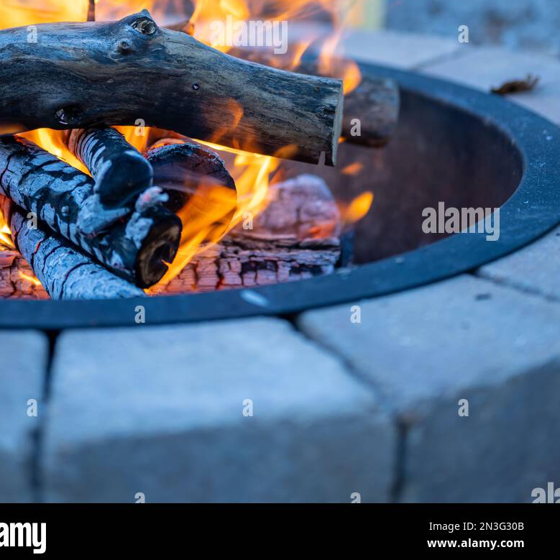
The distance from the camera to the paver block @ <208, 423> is 113.7 centimetres.
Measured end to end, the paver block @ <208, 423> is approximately 25.9 centimetres.
